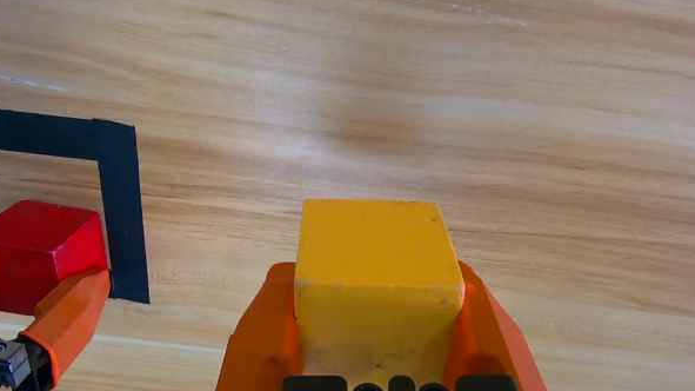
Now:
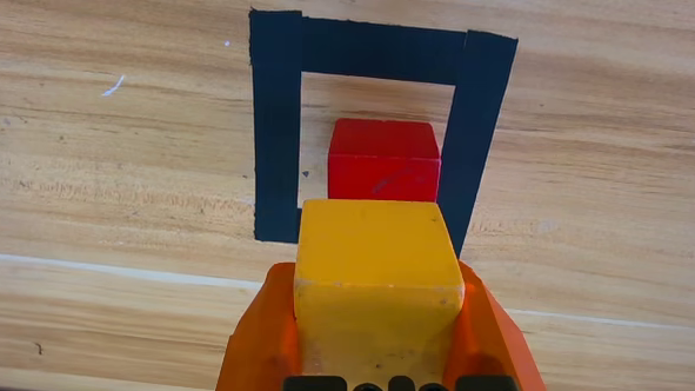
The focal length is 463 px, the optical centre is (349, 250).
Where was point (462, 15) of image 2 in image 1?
[84, 107]
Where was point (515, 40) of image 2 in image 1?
[132, 127]
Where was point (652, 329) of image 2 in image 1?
hidden
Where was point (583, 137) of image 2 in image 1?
[215, 203]
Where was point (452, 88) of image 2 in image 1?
[95, 163]
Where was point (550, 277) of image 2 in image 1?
[234, 320]
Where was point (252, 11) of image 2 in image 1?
out of view
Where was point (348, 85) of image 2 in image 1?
[11, 158]
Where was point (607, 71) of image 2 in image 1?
[213, 151]
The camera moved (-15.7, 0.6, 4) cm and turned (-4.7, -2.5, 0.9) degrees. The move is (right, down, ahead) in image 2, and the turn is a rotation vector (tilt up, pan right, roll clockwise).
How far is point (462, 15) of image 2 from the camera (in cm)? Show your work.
Same point in image 1: (84, 107)
Lens distortion: small
With the camera's turn undone = (84, 107) rotated by (4.7, 2.5, -0.9) degrees = (101, 72)
Shift in x = 101 − 462 = -361 px
Pixels from centre = 101 − 349 = -248 px
Depth = (focal length × move right − pixels from centre × move ahead) ÷ shift = (463 × (-15.7) − (-248) × 4) ÷ (-361) = (-7269.1 − (-992)) ÷ (-361) = -6277.1 ÷ (-361) = 17.4 cm
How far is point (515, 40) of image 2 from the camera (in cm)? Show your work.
Same point in image 1: (132, 127)
Lens distortion: small
With the camera's turn undone = (132, 127) rotated by (4.7, 2.5, -0.9) degrees = (149, 92)
Shift in x = 149 − 515 = -366 px
Pixels from centre = 149 − 349 = -200 px
Depth = (focal length × move right − pixels from centre × move ahead) ÷ shift = (463 × (-15.7) − (-200) × 4) ÷ (-366) = (-7269.1 − (-800)) ÷ (-366) = -6469.1 ÷ (-366) = 17.7 cm
